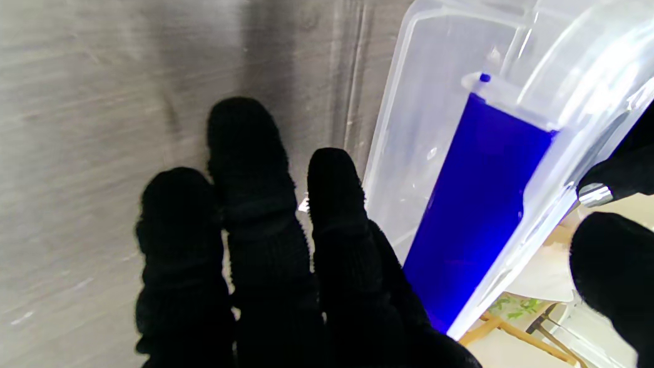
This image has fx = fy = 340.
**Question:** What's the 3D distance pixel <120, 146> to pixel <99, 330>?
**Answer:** Taking depth into account, pixel <120, 146> and pixel <99, 330> are 0.088 m apart.

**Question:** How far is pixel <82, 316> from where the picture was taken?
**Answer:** Measured from the camera, pixel <82, 316> is 0.140 m away.

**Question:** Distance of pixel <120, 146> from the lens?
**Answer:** Measured from the camera, pixel <120, 146> is 0.110 m away.

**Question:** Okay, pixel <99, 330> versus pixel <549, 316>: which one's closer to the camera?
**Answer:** Between pixel <99, 330> and pixel <549, 316>, the lens is nearest to pixel <99, 330>.

